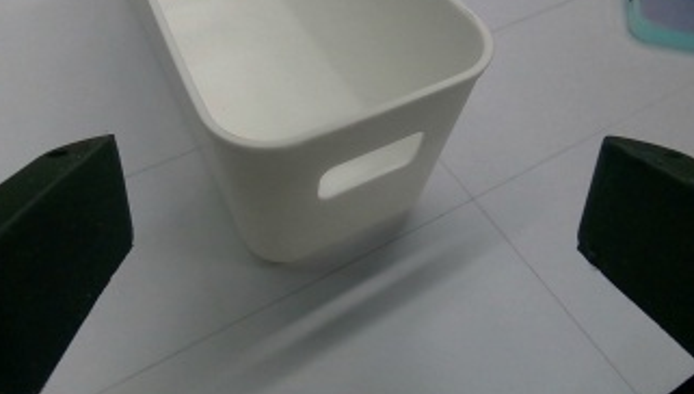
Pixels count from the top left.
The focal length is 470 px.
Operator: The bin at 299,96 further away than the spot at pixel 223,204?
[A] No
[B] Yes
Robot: B
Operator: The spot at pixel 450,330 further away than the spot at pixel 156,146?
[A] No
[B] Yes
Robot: A
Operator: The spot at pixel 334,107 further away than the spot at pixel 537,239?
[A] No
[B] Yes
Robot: B
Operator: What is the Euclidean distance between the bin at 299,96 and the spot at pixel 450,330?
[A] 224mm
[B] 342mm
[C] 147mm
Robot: C
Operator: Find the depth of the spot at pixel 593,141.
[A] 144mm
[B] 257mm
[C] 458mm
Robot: B
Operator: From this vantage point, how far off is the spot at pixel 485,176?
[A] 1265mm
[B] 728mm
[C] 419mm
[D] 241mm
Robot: D
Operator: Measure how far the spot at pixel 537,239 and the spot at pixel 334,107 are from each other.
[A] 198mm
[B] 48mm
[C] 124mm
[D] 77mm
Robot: C
